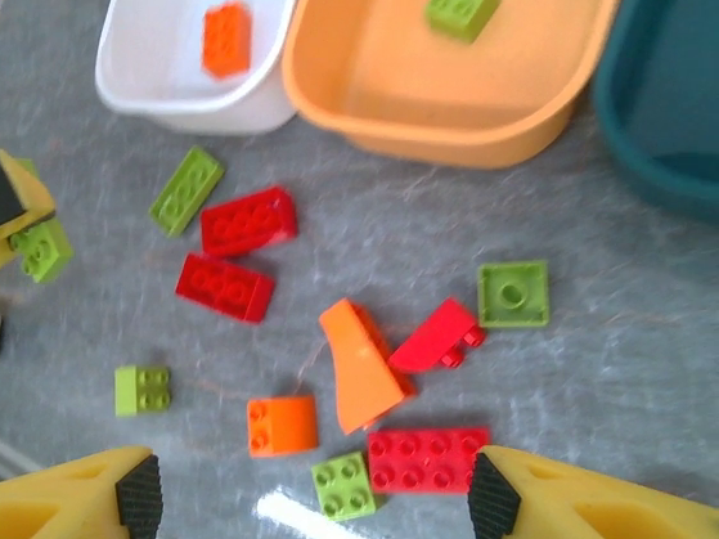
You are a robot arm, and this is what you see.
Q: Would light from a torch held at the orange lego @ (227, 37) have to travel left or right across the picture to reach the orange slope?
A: Right
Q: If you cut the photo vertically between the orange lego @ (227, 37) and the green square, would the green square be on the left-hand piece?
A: No
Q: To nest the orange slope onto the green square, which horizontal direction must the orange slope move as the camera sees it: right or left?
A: Right
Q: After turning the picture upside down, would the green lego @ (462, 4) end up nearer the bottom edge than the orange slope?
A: Yes
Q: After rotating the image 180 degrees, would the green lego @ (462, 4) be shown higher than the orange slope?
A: No
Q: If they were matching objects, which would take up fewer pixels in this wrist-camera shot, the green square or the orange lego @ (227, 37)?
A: The orange lego
